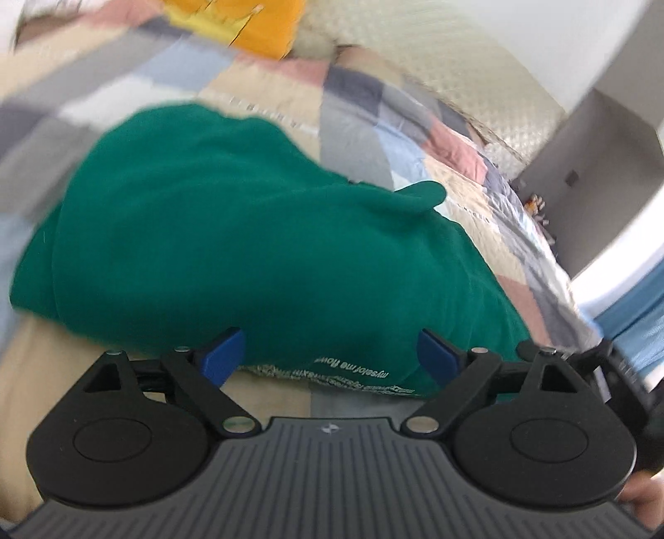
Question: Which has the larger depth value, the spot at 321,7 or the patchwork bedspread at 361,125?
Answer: spot at 321,7

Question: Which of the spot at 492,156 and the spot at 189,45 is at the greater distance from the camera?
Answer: spot at 492,156

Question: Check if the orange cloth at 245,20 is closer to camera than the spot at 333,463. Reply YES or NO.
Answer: NO

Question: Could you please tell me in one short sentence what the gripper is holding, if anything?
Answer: The gripper does not appear to be holding anything.

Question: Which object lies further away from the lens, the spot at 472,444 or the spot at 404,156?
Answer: spot at 404,156

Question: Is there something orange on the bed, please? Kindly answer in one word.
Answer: Yes

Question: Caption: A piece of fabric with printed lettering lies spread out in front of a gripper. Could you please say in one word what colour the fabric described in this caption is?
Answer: Green

